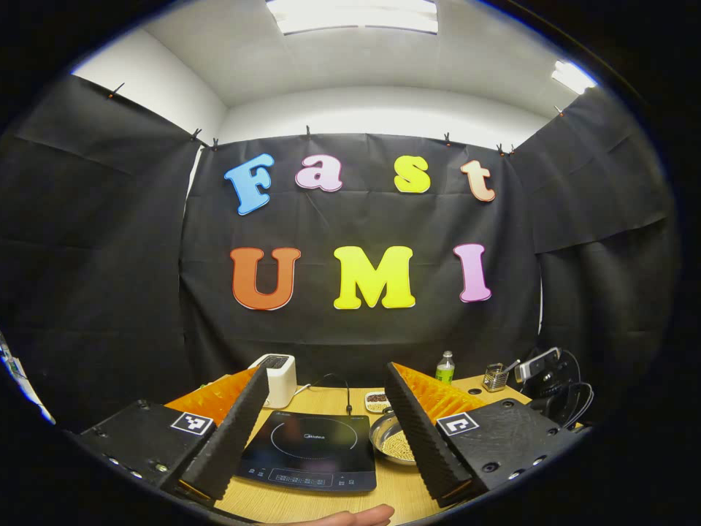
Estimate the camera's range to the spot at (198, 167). Approximately 94 cm.
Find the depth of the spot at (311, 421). Approximately 45 cm.
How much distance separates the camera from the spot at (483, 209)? Approximately 100 cm.
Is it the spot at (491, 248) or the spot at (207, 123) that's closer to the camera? The spot at (491, 248).
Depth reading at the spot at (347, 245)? Approximately 97 cm.
